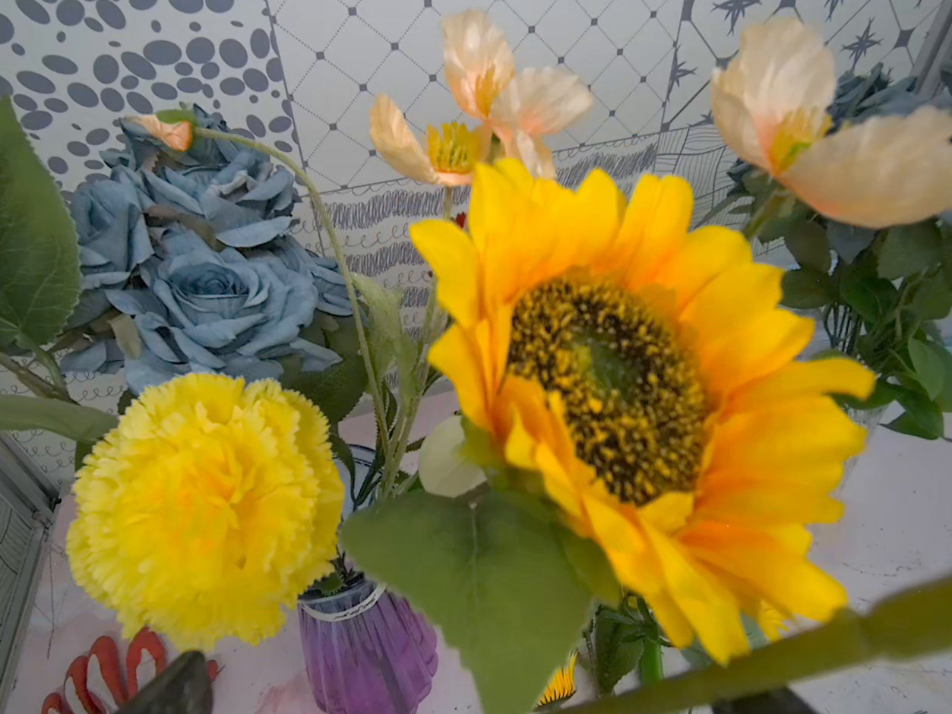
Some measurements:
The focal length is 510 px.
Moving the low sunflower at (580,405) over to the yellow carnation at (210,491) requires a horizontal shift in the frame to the left.
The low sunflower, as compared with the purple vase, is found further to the right in the image.
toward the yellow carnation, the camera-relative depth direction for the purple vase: closer
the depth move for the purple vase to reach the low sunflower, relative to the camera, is closer
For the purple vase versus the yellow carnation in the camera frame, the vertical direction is down.
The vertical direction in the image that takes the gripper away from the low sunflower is down.
